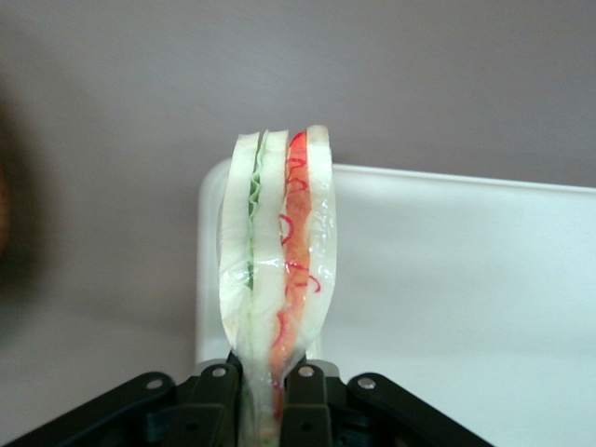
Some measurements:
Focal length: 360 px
Prompt: Give me the range from the camera to pixel (444, 17).
[A] 23.9 cm
[B] 16.9 cm
[C] 33.8 cm
[D] 47.8 cm
Response: A

Prompt: Check if pixel (104, 49) is closer to camera than pixel (238, 215).
[A] No
[B] Yes
Response: A

Prompt: Next, the distance between pixel (444, 17) and pixel (551, 301).
[A] 9.7 cm
[B] 14.9 cm
[C] 22.9 cm
[D] 35.2 cm
Response: C

